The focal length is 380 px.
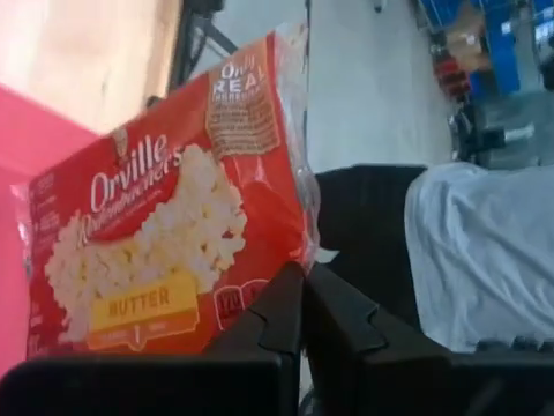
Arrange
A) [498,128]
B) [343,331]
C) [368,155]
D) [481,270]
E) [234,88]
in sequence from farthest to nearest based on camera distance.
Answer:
[498,128], [368,155], [481,270], [234,88], [343,331]

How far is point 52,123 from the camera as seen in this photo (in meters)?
0.242

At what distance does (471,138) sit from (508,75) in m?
0.935

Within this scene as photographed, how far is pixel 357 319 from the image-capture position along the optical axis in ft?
0.226

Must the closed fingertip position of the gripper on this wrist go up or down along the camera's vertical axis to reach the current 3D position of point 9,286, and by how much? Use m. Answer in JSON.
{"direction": "down", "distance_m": 0.024}

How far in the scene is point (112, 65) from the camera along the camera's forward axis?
0.285 meters

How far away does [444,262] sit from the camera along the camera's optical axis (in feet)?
1.861

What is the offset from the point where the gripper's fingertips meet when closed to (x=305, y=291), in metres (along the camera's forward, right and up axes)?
(-0.023, -0.001, 0.001)

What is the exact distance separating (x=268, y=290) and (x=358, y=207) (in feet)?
2.011

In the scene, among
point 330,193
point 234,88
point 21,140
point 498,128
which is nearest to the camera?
point 234,88

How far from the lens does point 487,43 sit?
526.4 centimetres

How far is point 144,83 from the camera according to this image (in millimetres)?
309

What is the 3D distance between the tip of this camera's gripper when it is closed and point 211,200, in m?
0.041

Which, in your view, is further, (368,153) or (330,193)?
(368,153)

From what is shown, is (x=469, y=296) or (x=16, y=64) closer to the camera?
(x=16, y=64)

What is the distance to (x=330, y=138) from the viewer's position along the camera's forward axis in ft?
8.591

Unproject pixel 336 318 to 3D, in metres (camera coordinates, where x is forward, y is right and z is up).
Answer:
(0.070, 0.011, -0.021)

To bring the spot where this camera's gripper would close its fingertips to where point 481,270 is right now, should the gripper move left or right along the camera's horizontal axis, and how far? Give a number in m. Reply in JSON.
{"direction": "right", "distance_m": 0.281}

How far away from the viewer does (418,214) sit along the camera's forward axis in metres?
0.605

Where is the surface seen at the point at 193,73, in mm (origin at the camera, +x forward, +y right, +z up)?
(355, -80, 128)

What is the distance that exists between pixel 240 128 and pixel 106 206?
0.075 meters

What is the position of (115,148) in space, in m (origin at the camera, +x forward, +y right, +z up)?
(0.162, -0.071, 0.026)

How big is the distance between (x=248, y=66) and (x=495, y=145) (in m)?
6.048

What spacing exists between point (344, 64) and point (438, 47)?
129.87 inches

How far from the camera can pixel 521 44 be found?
5146 mm

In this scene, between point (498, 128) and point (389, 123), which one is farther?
point (498, 128)
